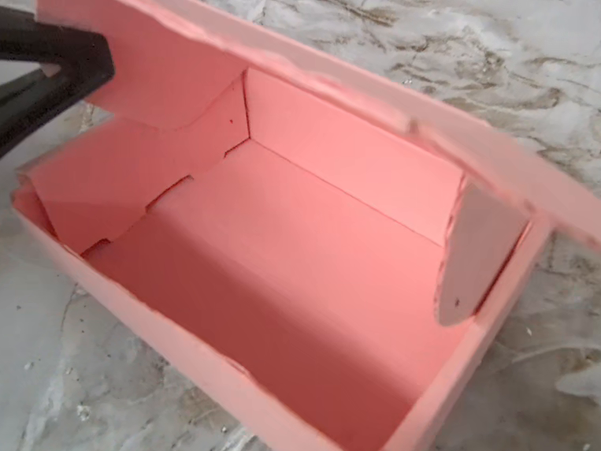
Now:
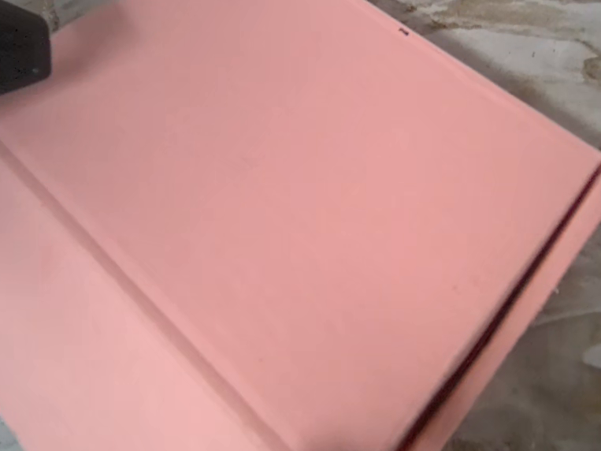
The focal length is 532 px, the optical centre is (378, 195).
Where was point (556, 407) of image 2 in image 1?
[537, 430]
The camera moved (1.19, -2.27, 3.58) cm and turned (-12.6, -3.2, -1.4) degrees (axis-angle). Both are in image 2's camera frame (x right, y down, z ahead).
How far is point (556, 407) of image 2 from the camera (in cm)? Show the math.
Same point in image 1: (537, 430)
Lens distortion: small, but non-square pixels can throw off triangulation
Depth ≈ 15.7 cm
